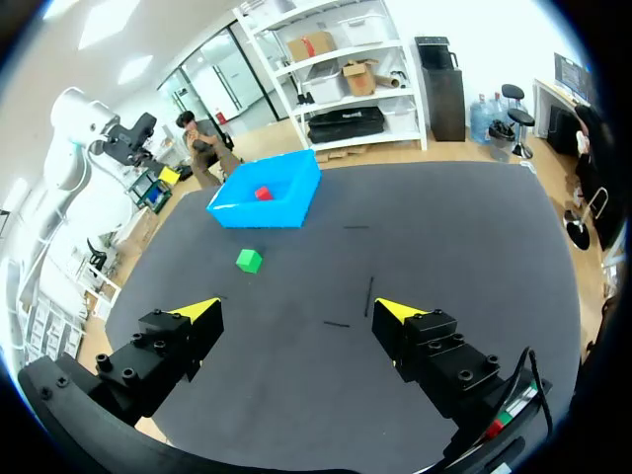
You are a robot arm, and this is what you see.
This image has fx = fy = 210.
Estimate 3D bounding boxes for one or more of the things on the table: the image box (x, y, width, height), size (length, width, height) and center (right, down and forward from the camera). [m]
- green cube: [236, 249, 27, 25]; [0.034, 0.032, 0.028]; [-0.116, 0.047, 0.359] m

